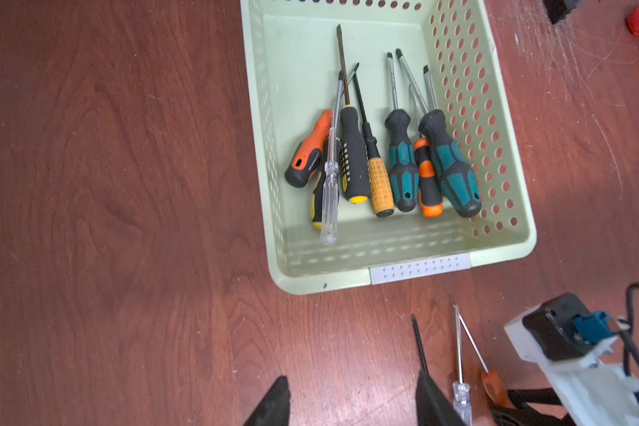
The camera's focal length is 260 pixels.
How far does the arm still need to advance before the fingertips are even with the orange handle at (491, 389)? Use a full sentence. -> Only counting the approach direction, the orange handle at (491, 389) is forward of the fingertip plane by 10.0 centimetres.
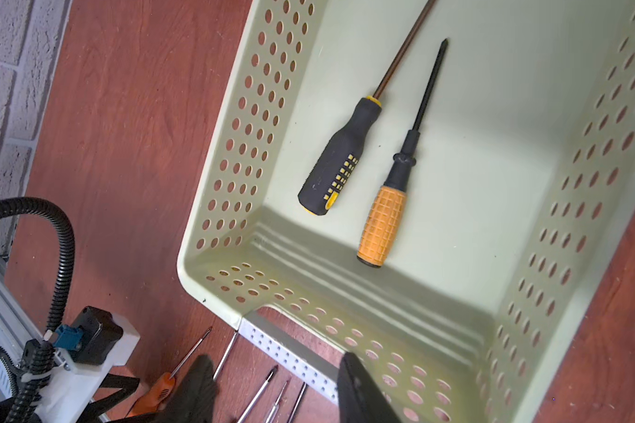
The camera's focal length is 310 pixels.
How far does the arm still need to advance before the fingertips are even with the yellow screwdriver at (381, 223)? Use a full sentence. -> Only counting the approach direction, the yellow screwdriver at (381, 223) is forward of the fingertip plane by 13.1 centimetres.
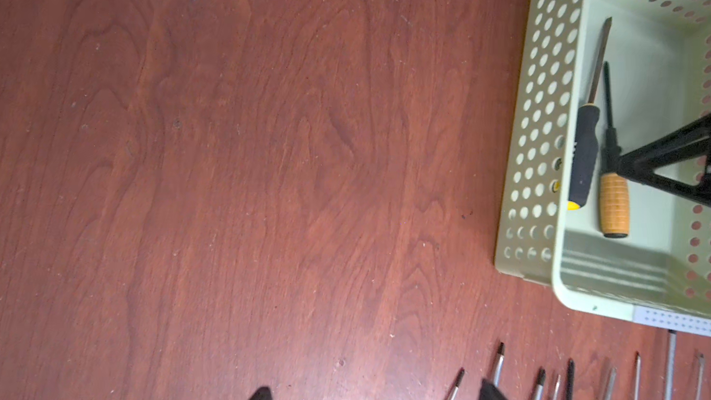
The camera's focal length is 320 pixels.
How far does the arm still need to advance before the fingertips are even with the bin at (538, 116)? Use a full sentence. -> Only counting the approach direction, the bin at (538, 116) is forward of the fingertip plane by 20.5 centimetres.
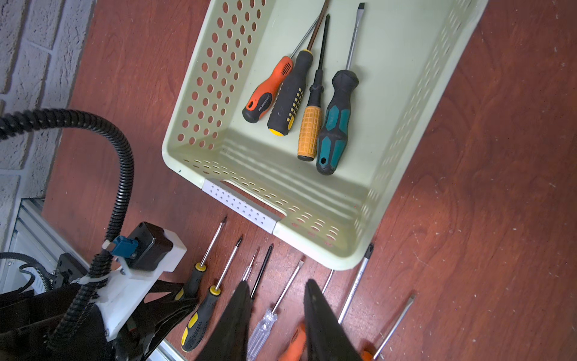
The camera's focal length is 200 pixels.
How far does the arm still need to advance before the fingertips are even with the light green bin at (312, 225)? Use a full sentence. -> Only counting the approach direction, the light green bin at (312, 225) is forward of the fingertip plane by 8.5 centimetres.
